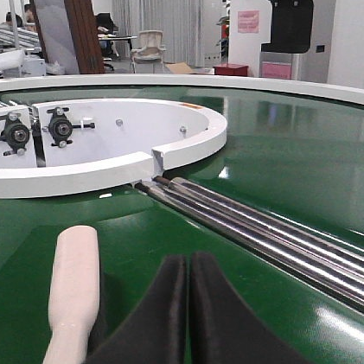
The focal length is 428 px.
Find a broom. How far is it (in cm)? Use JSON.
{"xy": [73, 287], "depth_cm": 32.2}
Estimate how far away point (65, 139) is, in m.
1.139
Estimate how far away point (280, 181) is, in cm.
68.9
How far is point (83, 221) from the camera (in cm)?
56.1
